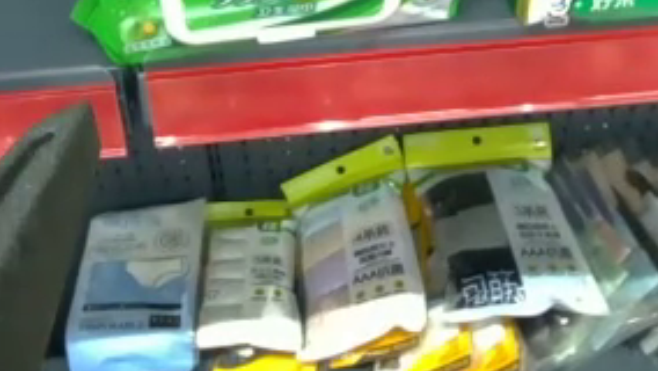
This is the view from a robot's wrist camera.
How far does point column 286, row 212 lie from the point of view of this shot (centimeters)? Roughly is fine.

It's 83 cm away.

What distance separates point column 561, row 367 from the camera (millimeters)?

Point column 561, row 367 sits about 728 mm away.

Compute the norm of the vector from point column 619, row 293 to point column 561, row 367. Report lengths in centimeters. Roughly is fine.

9 cm or so.

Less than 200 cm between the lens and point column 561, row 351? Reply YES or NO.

YES

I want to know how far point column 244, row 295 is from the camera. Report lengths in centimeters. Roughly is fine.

The depth is 74 cm.

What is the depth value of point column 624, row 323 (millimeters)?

Roughly 716 mm from the viewpoint.

